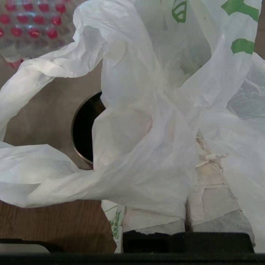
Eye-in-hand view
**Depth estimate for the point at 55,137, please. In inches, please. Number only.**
33.6

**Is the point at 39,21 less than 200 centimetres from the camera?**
yes

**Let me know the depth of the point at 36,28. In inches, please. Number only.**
31.8

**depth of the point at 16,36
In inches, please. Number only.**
31.9

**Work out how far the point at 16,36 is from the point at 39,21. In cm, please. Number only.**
9.2

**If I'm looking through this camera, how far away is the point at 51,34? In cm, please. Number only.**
79.3

